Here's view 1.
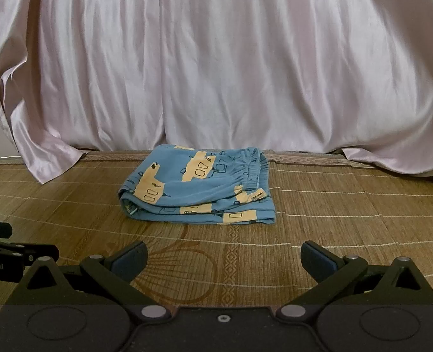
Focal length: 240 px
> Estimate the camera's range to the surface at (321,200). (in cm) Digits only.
33.3
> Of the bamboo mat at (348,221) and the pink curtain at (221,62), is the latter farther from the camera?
yes
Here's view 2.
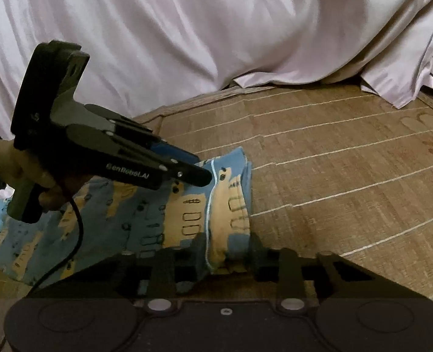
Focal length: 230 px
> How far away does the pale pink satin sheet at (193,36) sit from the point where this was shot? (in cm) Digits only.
38.1
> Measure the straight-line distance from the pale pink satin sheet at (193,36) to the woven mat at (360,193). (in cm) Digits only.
40.2
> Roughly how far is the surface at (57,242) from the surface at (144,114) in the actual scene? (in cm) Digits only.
34.5
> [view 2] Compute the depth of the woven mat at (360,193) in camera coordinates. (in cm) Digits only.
16.3
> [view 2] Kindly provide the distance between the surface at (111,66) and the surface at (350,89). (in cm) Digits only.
48.1
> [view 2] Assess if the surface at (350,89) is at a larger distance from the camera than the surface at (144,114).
no
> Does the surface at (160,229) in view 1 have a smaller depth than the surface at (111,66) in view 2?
yes
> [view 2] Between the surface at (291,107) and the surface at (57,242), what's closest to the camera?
surface at (57,242)
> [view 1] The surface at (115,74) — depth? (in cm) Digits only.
47.4
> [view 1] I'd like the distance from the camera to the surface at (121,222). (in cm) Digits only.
30.6
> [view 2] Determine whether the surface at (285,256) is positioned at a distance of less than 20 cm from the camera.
yes
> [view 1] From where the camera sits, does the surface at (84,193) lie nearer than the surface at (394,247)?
no
